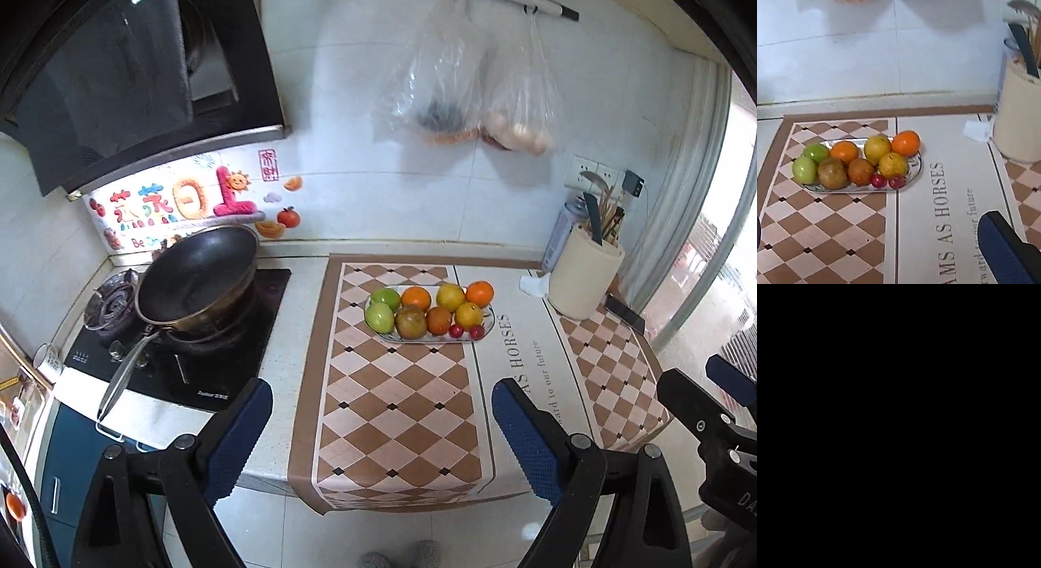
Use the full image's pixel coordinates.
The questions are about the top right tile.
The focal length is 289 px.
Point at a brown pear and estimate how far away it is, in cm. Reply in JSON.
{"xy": [833, 174], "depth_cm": 56.4}
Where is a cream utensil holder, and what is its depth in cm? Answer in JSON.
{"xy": [1031, 116], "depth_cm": 51.9}
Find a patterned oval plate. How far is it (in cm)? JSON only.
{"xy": [919, 167], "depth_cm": 59.2}
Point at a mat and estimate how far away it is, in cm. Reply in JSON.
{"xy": [851, 236], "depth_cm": 51.7}
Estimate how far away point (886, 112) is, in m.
0.80
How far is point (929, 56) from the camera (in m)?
0.70
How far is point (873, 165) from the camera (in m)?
0.62
